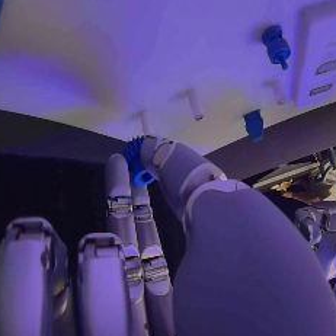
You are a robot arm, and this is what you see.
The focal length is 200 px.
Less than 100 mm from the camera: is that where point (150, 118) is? No.
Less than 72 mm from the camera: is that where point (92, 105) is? No.
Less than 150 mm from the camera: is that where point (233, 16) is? Yes.
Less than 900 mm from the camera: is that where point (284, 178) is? No.
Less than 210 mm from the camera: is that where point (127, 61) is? Yes.
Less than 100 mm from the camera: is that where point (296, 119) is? No.
